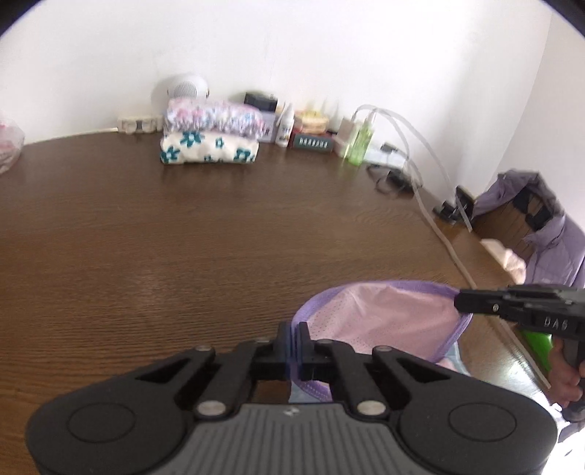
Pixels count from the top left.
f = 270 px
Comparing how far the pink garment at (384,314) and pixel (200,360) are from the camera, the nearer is pixel (200,360).
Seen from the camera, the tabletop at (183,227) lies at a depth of twenty-eight centimetres.
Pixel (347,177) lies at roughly fifty-one centimetres from the camera.
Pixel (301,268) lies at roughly twenty-eight centimetres from the camera.
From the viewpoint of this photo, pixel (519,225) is sixty-eight centimetres away.
